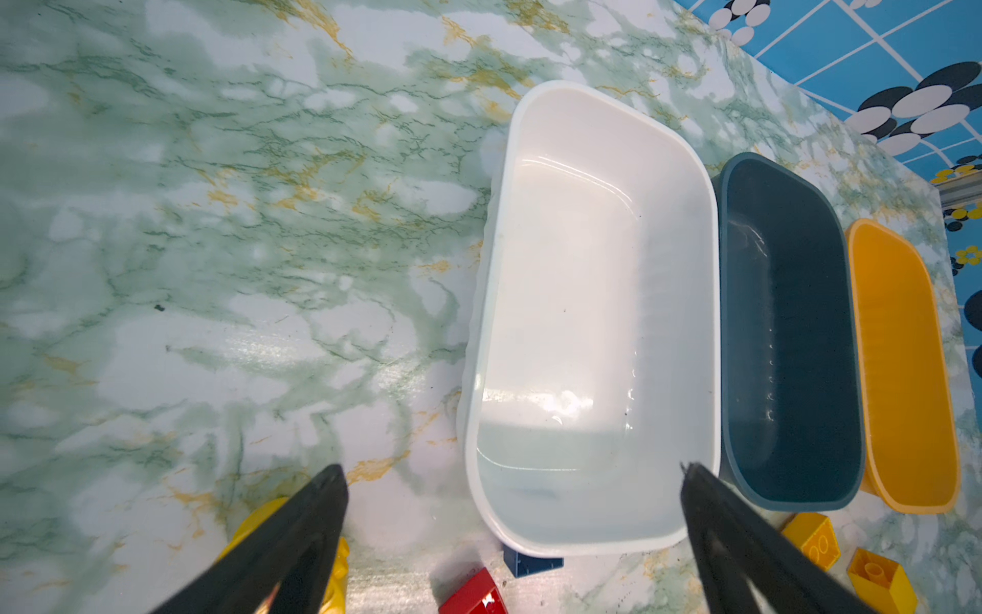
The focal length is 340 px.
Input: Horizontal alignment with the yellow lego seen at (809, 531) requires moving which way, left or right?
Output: right
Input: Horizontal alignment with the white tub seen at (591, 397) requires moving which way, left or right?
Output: right
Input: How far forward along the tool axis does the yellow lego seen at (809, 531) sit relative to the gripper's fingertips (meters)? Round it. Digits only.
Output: 0.11
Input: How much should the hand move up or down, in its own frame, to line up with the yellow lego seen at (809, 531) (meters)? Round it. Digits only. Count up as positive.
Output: -0.23
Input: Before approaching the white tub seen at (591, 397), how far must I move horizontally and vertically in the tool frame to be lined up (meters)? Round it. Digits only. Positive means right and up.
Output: [0.06, -0.10]
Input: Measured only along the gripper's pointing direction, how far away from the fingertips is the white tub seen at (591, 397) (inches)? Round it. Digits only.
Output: 5
